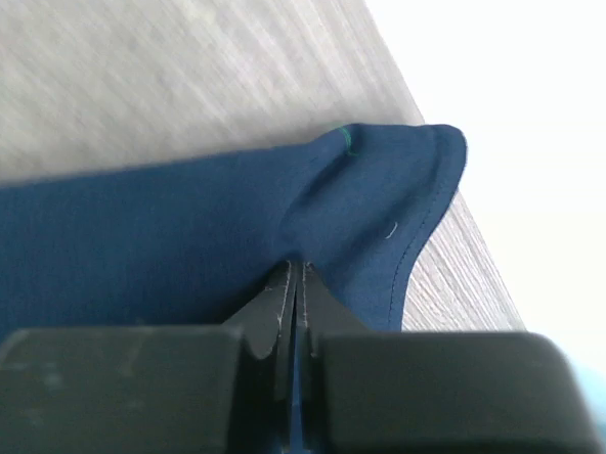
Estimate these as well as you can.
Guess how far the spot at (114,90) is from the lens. about 10.7 centimetres
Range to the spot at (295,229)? about 14.0 centimetres
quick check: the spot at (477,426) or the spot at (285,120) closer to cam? the spot at (477,426)
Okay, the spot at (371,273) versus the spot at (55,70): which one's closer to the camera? the spot at (55,70)
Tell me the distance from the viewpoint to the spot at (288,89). about 14.3 centimetres
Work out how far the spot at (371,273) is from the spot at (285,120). about 6.9 centimetres
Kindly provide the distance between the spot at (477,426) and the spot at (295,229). about 11.2 centimetres
